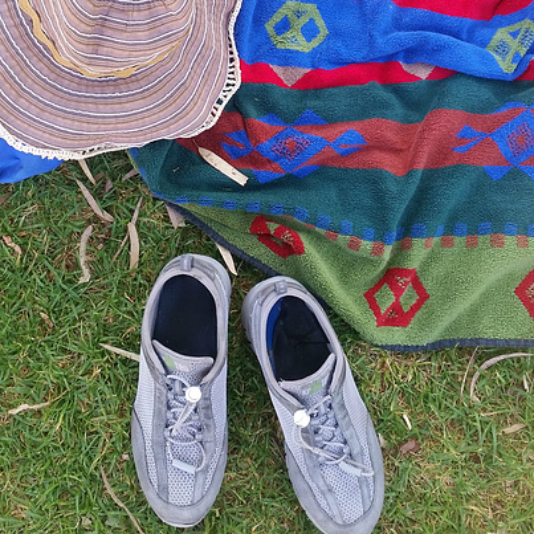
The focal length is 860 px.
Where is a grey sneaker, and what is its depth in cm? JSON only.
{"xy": [182, 390], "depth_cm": 99.2}
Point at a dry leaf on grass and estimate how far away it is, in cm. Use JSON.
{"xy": [123, 508], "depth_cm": 101.6}
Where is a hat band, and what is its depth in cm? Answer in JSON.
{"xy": [35, 13], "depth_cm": 73.3}
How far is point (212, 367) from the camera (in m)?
0.987
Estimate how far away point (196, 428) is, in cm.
99.5
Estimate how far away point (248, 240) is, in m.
1.045
